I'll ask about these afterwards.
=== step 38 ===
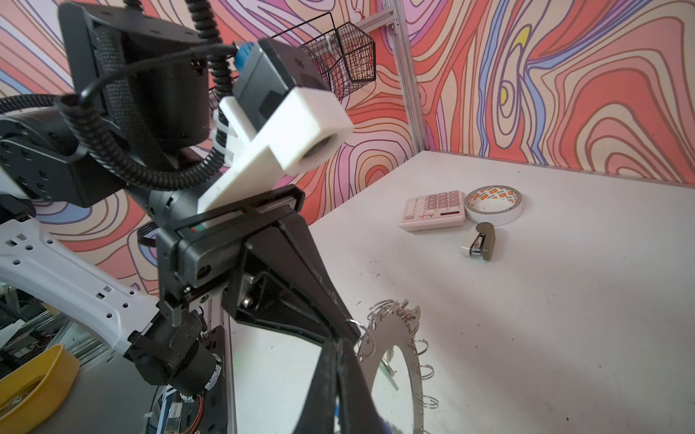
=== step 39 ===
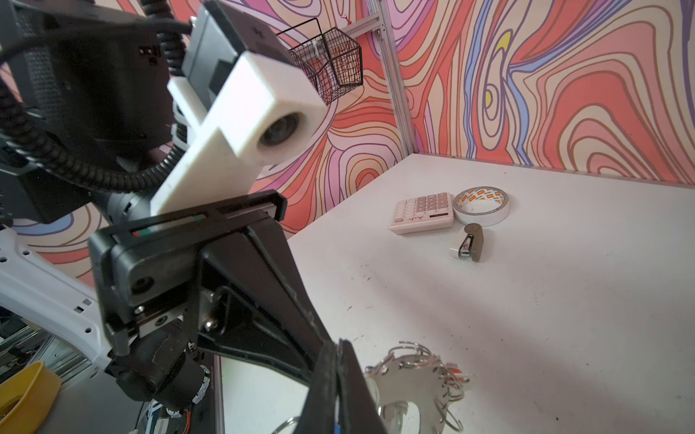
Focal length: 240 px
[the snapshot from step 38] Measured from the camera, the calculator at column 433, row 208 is 49.9 centimeters away.
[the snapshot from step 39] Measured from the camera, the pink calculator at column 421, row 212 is 49.8 centimeters away.
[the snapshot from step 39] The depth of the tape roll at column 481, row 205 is 45.6 centimeters.
